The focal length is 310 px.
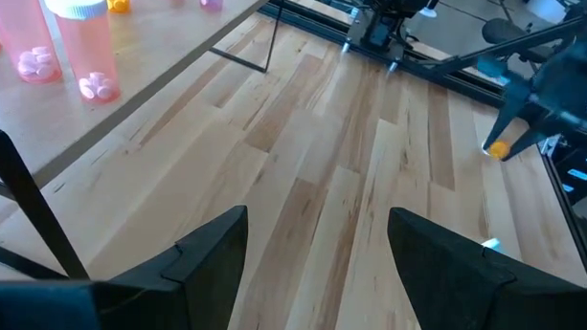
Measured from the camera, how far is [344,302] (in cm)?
29.9

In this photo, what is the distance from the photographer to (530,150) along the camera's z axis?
568 millimetres

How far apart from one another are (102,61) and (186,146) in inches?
7.81

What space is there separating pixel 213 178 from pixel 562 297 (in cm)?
33.7

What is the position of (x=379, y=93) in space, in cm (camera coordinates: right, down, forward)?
(15.8, -13.2, 56.9)

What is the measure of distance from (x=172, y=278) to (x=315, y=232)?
0.959ft

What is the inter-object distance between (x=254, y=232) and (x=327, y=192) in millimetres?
108

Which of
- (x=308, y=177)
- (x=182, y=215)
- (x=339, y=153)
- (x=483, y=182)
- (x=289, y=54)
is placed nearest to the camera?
(x=182, y=215)

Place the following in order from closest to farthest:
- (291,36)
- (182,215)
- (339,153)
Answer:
1. (182,215)
2. (339,153)
3. (291,36)

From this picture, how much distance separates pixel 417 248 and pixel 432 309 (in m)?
0.016

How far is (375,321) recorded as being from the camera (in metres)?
0.294

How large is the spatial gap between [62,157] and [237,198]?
0.196 m

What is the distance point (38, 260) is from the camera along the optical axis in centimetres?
25.9

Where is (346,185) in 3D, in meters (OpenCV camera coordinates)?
(0.068, 0.026, 0.400)

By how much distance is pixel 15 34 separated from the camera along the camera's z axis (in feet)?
0.561

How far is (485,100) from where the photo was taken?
64.5 cm

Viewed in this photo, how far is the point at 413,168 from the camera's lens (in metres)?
0.454

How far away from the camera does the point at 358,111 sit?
51.3 centimetres

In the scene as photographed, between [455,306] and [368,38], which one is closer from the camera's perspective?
[455,306]

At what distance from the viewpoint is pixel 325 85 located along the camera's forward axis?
1.775ft

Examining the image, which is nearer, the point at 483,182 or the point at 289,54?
the point at 483,182

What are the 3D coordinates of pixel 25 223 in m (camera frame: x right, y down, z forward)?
(-0.239, 0.052, 0.275)

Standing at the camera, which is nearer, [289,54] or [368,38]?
[289,54]
